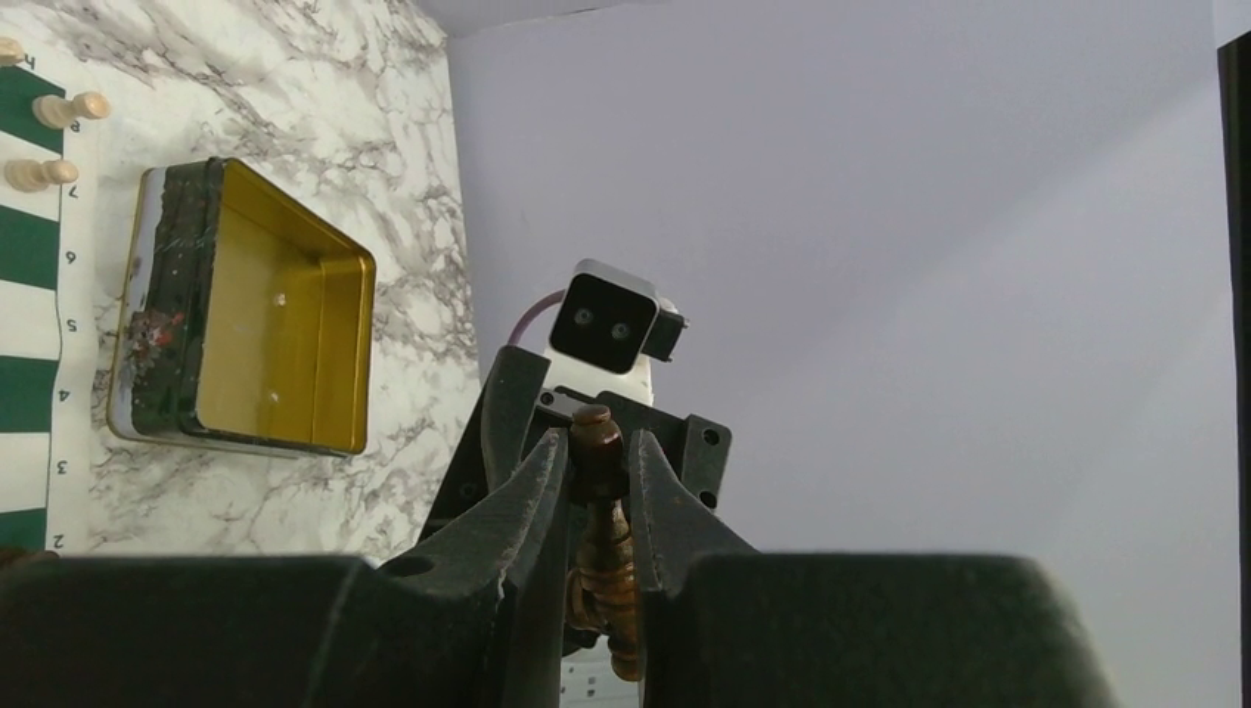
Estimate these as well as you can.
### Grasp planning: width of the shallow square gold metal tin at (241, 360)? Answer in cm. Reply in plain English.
I'd put it at 18 centimetres.

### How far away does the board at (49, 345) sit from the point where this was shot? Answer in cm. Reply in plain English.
It's about 32 centimetres away.

